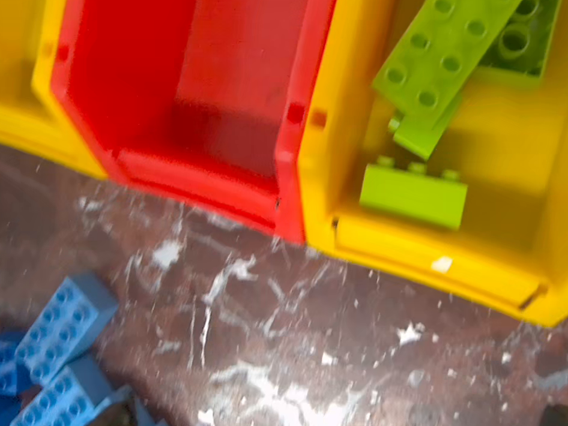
If the image is rotated 180 degrees, which side of the light blue lego located at 80,309 does the lime green lego located at 416,196 end up on: right or left?
=> Left
To slide the lime green lego located at 416,196 until it touches the light blue lego located at 80,309, which way, left or right, must the lime green lego located at 416,196 be pushed as seen in the image?
=> Left
If fog creeps into the image from the bottom edge, which of the lime green lego located at 416,196 or the light blue lego located at 80,309 is swallowed first?
=> The light blue lego
